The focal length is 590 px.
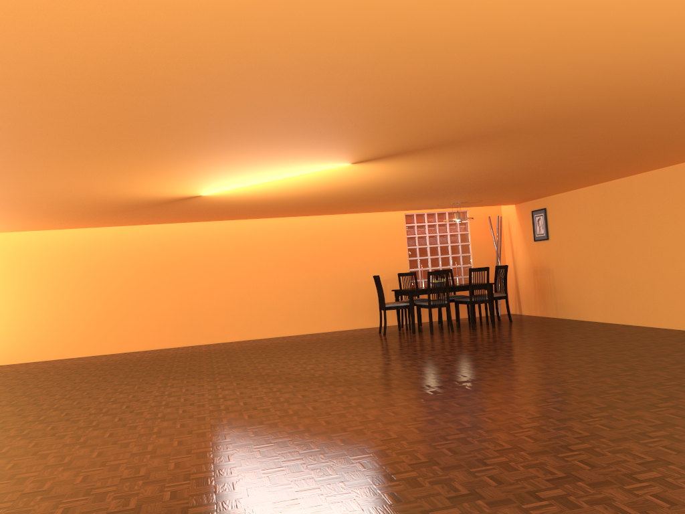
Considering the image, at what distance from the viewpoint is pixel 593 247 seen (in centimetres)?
749

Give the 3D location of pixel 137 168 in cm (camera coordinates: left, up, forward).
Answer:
(144, 62, 416)

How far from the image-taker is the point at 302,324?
881 centimetres

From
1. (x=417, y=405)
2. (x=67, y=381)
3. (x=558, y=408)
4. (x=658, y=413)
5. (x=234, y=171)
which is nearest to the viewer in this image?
(x=658, y=413)

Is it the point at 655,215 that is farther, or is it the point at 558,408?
the point at 655,215

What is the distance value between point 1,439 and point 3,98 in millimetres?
2293

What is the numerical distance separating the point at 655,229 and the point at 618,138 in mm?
2503

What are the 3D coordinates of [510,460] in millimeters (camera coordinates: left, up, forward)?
(-737, -889, 2597)

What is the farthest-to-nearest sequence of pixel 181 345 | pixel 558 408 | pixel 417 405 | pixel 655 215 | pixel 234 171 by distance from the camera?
pixel 181 345
pixel 655 215
pixel 234 171
pixel 417 405
pixel 558 408

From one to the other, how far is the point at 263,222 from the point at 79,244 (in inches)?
100

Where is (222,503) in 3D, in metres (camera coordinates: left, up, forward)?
(0.48, -0.98, 2.35)

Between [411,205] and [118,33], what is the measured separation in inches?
253

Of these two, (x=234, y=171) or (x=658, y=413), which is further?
(x=234, y=171)

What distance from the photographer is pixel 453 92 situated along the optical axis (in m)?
2.92

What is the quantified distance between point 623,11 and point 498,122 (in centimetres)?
154

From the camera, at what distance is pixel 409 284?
8701mm

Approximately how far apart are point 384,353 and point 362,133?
310 centimetres

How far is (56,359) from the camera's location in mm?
8012

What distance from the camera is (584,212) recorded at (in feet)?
24.9

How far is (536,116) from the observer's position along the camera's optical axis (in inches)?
140

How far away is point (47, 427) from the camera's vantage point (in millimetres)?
3951

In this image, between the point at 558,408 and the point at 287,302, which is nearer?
the point at 558,408

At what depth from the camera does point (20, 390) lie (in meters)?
5.60
